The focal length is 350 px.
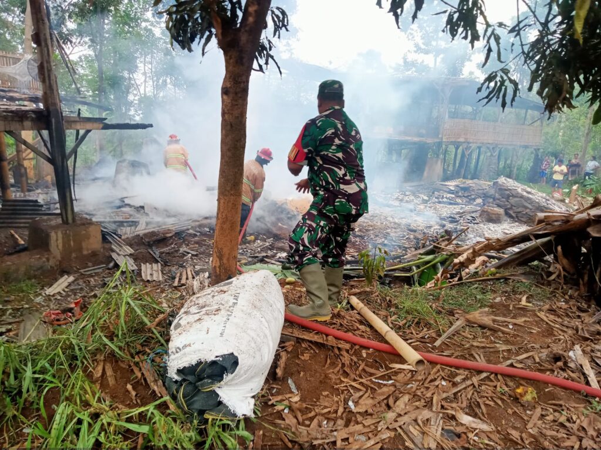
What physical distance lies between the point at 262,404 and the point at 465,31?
148 inches

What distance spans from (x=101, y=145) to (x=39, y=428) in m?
18.6

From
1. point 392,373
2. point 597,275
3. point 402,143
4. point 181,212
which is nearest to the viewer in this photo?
point 392,373

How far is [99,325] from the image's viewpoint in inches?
92.2

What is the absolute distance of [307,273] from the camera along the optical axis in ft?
9.53

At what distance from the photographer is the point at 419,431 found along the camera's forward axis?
192 cm

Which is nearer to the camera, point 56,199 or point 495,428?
point 495,428

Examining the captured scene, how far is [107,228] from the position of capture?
7535 mm

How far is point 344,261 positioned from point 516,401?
161cm

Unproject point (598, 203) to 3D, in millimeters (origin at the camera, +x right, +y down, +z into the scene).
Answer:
(3359, -241, 3930)

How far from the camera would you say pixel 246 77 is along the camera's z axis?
2.49m

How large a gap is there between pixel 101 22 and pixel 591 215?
696 inches

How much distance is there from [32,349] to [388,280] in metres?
4.08

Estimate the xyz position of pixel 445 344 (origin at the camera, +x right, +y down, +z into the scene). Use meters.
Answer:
(1.15, 0.95, 2.78)

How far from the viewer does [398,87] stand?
2122cm

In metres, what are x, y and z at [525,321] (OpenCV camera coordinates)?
(2.04, 0.87, 3.16)

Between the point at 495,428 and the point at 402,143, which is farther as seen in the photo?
the point at 402,143

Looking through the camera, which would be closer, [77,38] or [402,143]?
[77,38]

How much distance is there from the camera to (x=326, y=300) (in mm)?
2934

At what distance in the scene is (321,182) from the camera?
9.89 feet

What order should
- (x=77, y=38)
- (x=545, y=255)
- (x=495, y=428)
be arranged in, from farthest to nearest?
(x=77, y=38), (x=545, y=255), (x=495, y=428)

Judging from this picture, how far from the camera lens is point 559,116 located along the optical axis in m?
25.5

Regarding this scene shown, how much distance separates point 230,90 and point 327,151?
36.1 inches
